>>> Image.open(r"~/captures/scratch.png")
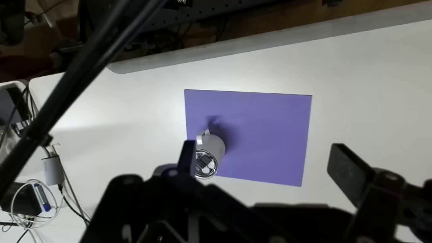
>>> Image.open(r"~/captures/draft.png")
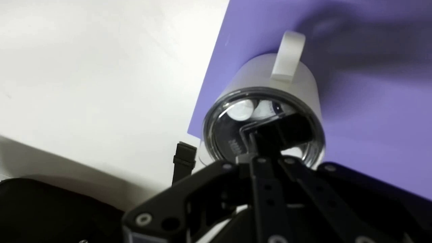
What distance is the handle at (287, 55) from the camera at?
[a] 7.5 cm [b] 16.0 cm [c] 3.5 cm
[b]

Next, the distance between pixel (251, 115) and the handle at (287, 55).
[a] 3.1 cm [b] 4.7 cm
[b]

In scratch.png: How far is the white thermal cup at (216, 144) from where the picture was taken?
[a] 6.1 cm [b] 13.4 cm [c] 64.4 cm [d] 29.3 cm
[c]

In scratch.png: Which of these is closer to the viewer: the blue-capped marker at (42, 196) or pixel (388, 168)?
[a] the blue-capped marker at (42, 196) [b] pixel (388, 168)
[b]

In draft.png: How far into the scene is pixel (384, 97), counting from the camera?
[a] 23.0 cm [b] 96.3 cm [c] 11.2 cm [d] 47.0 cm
[a]

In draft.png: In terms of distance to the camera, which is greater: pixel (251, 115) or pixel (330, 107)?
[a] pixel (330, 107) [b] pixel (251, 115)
[a]

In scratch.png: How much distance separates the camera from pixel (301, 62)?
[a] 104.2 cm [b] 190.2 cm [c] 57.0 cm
[c]

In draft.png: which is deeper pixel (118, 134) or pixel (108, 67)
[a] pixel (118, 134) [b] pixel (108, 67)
[a]

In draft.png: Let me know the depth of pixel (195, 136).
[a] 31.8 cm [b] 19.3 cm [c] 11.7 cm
[a]

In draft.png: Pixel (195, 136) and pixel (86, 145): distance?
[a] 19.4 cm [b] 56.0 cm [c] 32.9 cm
[a]

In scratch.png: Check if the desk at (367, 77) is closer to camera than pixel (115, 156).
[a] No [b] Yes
[b]

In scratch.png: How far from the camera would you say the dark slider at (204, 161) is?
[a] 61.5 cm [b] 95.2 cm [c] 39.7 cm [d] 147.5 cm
[a]

